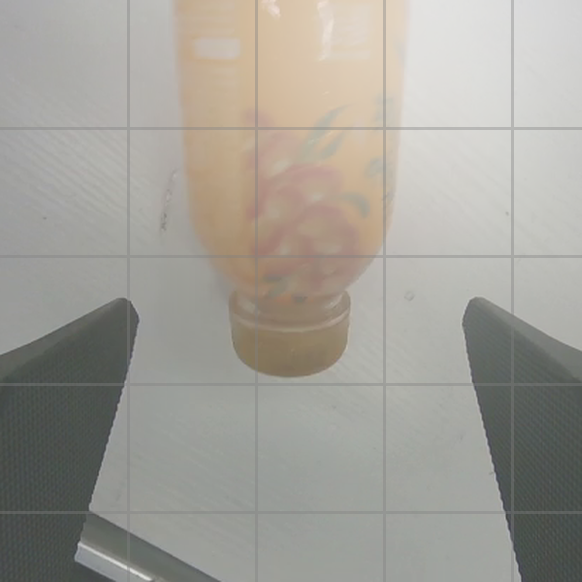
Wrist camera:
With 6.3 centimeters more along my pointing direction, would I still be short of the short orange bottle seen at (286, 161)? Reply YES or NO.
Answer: NO
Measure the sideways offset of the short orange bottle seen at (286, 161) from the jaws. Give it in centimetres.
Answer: left by 0.1 centimeters
